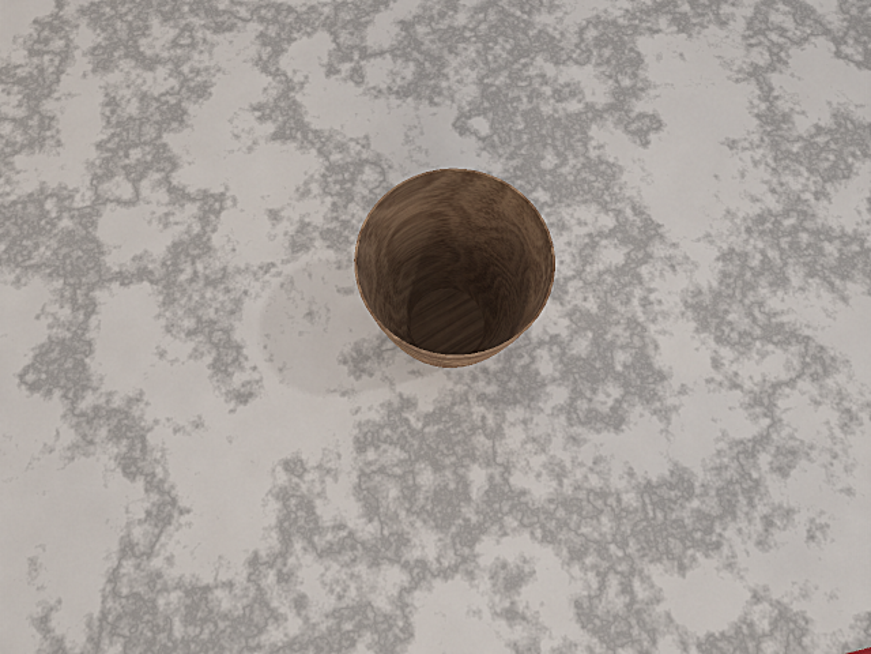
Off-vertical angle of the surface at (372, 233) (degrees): 1°
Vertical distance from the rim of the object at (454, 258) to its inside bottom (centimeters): 14 cm
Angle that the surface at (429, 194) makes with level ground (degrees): 88°
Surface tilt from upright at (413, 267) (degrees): 9°
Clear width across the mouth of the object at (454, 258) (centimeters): 9 cm
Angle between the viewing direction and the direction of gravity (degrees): 13°
